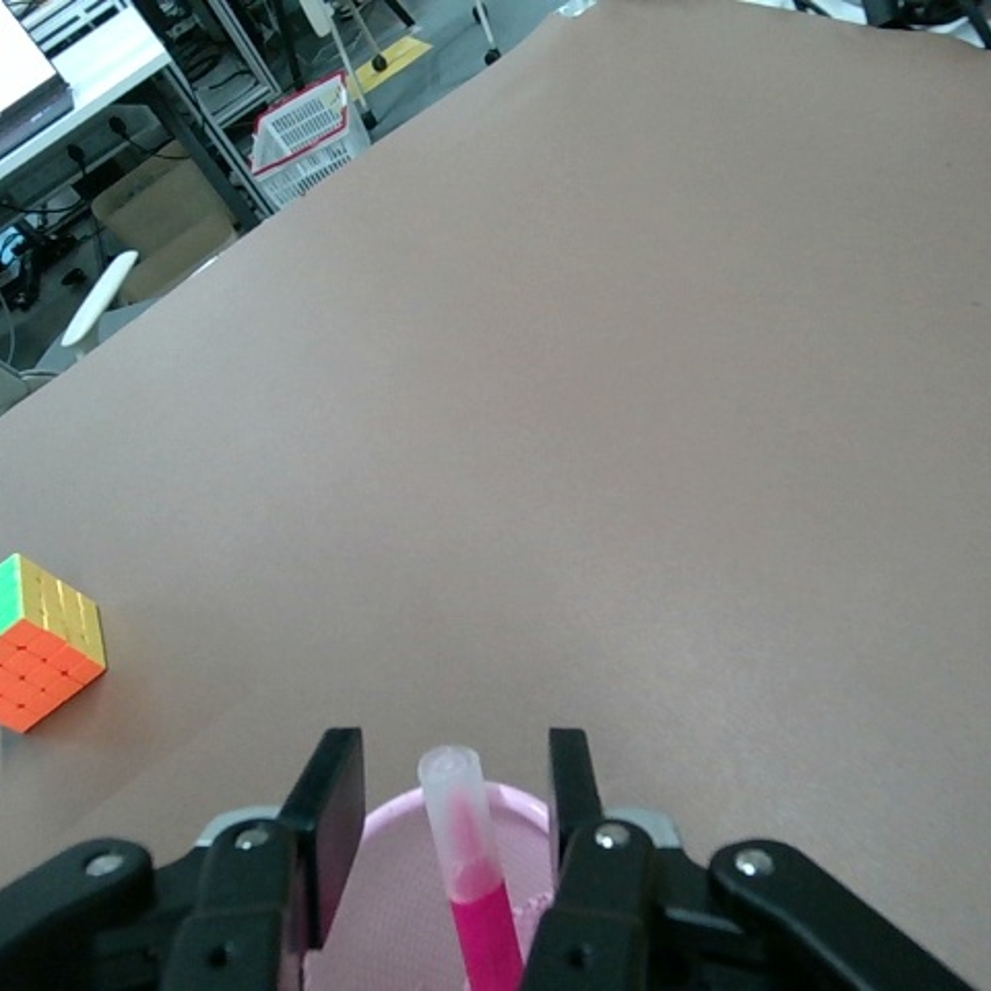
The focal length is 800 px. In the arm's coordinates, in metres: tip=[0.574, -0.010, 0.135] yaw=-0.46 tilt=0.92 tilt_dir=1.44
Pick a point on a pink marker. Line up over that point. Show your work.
Pink marker: at (475, 890)
Spot straight below the gripper: (636, 961)
Error right in the image ~ -0.011 m
Error up in the image ~ -0.004 m
Image right, in the arm's axes = (cos(yaw), sin(yaw)) = (cos(-0.46), sin(-0.46)) = (0.896, -0.444)
Image up, in the arm's axes = (-sin(yaw), cos(yaw)) = (0.444, 0.896)
Move = error right * image right + error up * image up = -0.011 * (0.896, -0.444) + (-0.004) * (0.444, 0.896) = (-0.012, 0.001) m
Goal = tip + move = (0.574, -0.010) + (-0.012, 0.001) = (0.562, -0.009) m
Distance to move = sqrt((-0.012)**2 + 0.001**2) = 0.012 m
Lined up before the move (within 0.02 m)? 0.012 < 0.02, so yes
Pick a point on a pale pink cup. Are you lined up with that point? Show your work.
Pale pink cup: at (387, 892)
Spot straight below the gripper: (636, 961)
Error right in the image ~ -0.049 m
Error up in the image ~ 0.007 m
Image right, in the arm's axes = (cos(yaw), sin(yaw)) = (cos(-0.46), sin(-0.46)) = (0.896, -0.444)
Image up, in the arm's axes = (-sin(yaw), cos(yaw)) = (0.444, 0.896)
Move = error right * image right + error up * image up = -0.049 * (0.896, -0.444) + 0.007 * (0.444, 0.896) = (-0.041, 0.028) m
Goal = tip + move = (0.574, -0.010) + (-0.041, 0.028) = (0.533, 0.018) m
Distance to move = sqrt((-0.041)**2 + 0.028**2) = 0.050 m
Lined up (within 0.02 m)? 0.050 >= 0.02, so no
